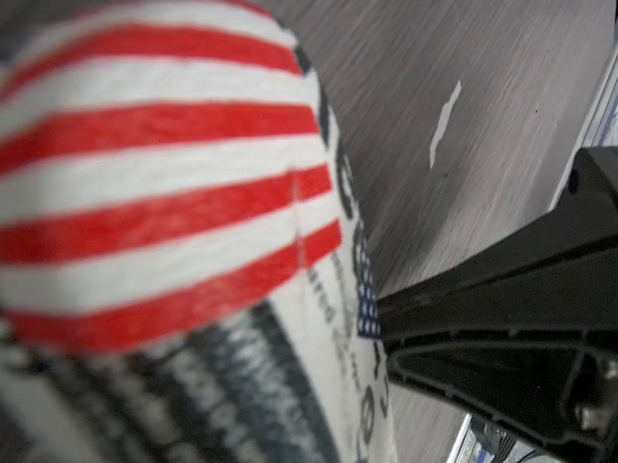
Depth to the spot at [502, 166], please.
20.1 cm.
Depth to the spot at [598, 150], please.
10.6 cm.
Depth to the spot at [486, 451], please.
25.8 cm.
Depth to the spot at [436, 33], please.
13.5 cm.
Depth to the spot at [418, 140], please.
13.9 cm.
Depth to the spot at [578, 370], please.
9.0 cm.
